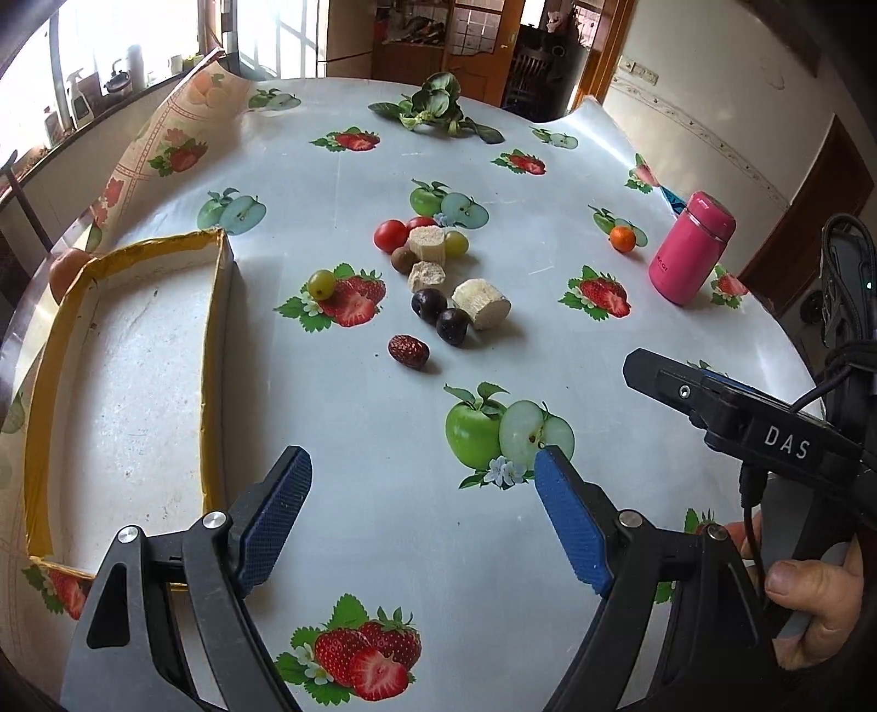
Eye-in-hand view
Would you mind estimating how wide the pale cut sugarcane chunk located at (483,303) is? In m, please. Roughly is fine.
About 0.03 meters.
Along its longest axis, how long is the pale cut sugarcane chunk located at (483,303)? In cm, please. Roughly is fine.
Estimated 4 centimeters.
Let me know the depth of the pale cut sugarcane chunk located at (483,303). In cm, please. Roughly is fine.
The depth is 24 centimeters.
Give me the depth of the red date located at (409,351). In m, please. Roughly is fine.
Close to 0.24 meters.
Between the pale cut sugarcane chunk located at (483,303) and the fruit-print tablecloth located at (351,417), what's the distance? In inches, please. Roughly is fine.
~5 inches
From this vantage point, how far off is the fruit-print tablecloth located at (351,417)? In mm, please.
220 millimeters.
